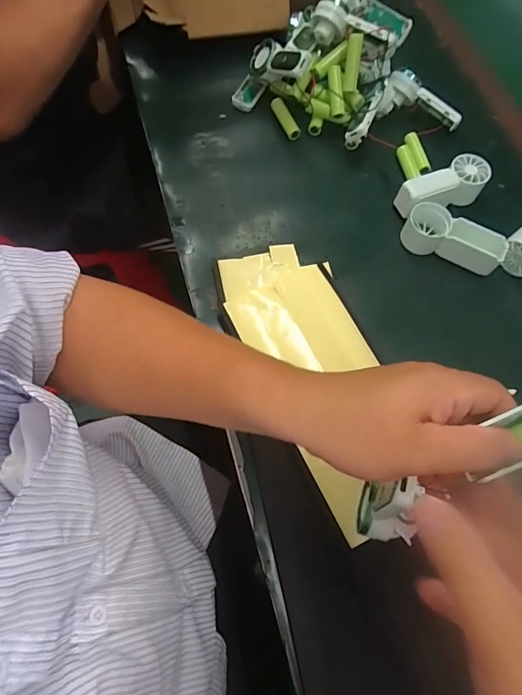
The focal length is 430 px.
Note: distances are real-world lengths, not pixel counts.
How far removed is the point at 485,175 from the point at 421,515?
369 millimetres

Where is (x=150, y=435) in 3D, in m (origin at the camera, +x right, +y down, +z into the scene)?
(-0.123, 0.098, 0.479)

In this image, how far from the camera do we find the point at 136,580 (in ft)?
0.976

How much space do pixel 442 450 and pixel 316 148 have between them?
15.19 inches

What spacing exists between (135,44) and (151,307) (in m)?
0.413

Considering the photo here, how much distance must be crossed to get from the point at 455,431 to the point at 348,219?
0.283 m

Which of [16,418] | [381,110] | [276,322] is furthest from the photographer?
[381,110]

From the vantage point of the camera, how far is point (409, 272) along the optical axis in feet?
1.430

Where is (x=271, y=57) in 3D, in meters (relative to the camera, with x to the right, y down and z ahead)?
(0.011, -0.310, 0.459)

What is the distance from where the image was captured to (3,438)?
9.50 inches

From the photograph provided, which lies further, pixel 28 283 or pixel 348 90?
pixel 348 90

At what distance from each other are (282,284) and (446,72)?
0.396m

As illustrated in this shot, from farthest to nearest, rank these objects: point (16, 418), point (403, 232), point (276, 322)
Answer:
1. point (403, 232)
2. point (276, 322)
3. point (16, 418)

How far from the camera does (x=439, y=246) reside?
1.364 feet

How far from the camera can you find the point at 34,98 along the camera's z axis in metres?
0.442

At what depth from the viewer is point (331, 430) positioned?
215 millimetres

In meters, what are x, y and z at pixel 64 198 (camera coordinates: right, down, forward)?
(-0.265, -0.202, 0.581)

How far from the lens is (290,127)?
1.560ft

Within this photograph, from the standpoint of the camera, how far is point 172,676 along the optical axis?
0.307 metres

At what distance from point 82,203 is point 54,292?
0.370 metres

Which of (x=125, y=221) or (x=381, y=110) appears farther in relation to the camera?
(x=125, y=221)

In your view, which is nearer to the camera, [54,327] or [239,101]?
[54,327]

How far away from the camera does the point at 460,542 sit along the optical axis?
0.601 feet
